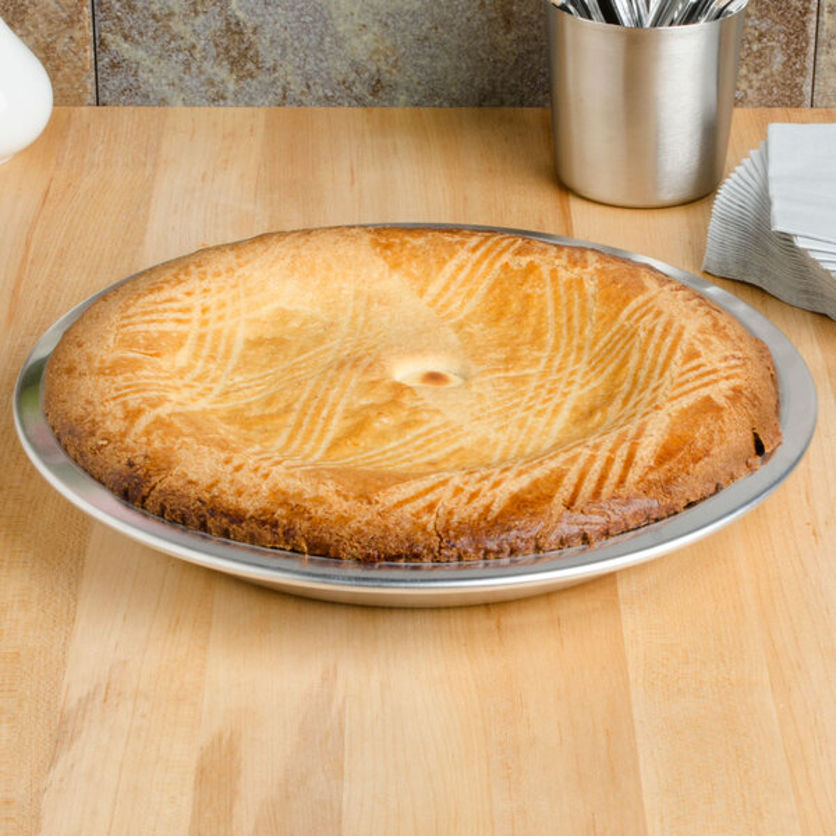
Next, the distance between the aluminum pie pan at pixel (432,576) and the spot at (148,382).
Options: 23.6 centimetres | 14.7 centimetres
14.7 centimetres
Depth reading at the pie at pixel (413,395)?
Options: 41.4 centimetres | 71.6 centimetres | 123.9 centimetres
71.6 centimetres
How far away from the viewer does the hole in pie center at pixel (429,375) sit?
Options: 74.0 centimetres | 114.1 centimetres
74.0 centimetres
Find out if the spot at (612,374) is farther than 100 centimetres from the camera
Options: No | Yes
No
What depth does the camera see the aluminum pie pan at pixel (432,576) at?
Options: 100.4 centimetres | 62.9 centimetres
62.9 centimetres
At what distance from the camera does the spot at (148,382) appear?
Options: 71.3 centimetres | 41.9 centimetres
71.3 centimetres
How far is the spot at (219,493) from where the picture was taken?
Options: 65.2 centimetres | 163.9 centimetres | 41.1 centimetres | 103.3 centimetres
65.2 centimetres
